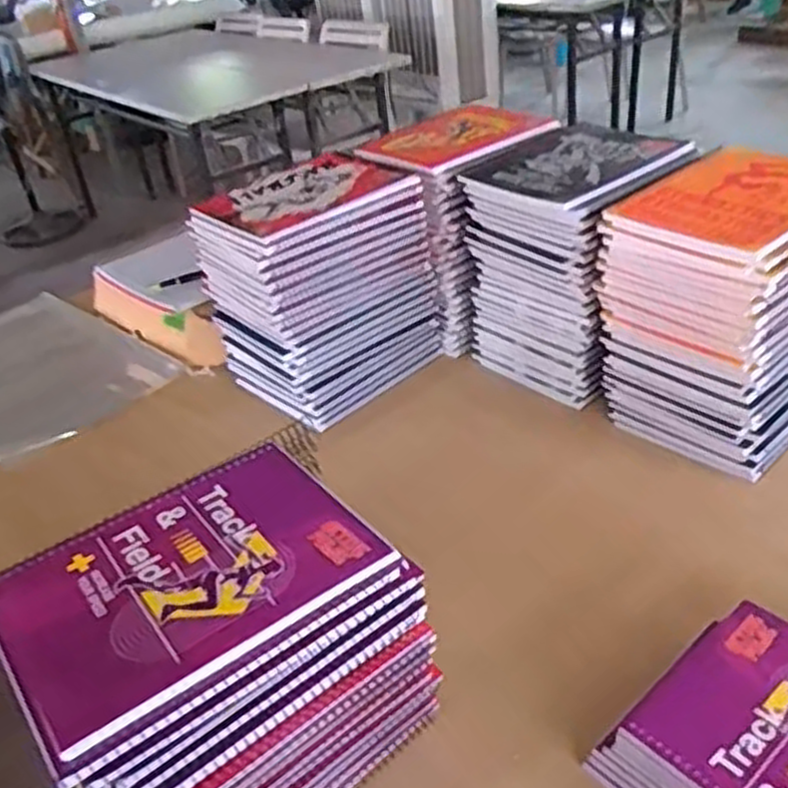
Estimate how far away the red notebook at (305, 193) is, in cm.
87.0
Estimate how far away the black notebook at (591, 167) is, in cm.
85.9
